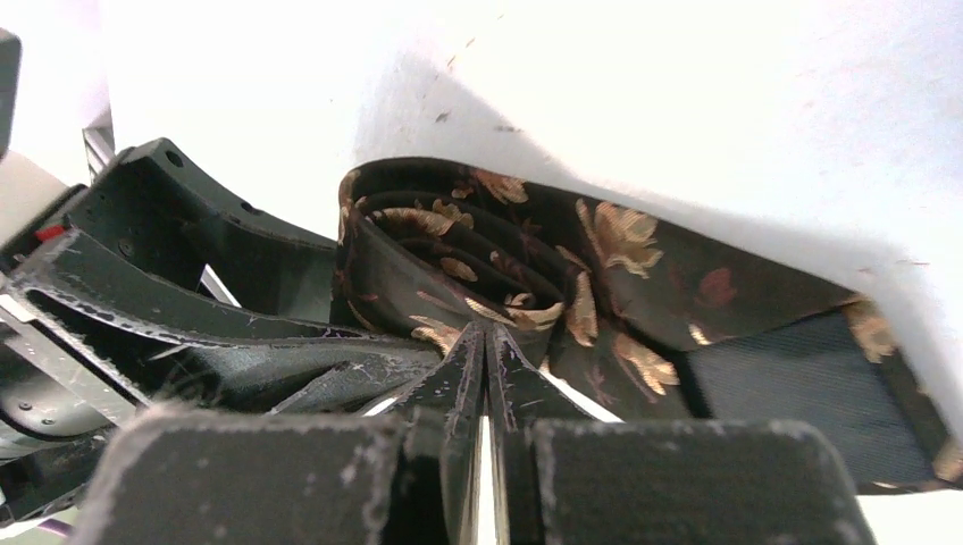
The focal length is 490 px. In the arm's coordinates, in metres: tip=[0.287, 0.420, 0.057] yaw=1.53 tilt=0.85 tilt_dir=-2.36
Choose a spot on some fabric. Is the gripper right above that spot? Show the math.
Fabric: pixel (613, 290)
Where the gripper would land: (544, 298)
Error right in the picture ≈ 0.023 m
Error up in the picture ≈ 0.007 m
Picture right, in the arm's axes = (cos(yaw), sin(yaw)) = (cos(1.53), sin(1.53)) = (0.041, 0.999)
Picture up, in the arm's axes = (-sin(yaw), cos(yaw)) = (-0.999, 0.041)
Move = error right × picture right + error up × picture up = 0.023 × (0.041, 0.999) + 0.007 × (-0.999, 0.041) = (-0.006, 0.023) m
New position = tip + move = (0.287, 0.420) + (-0.006, 0.023) = (0.281, 0.443) m
Length of the move = √((-0.006)² + 0.023²) = 0.024 m
Lined up (within 0.02 m)? 0.024 ≥ 0.02, so no
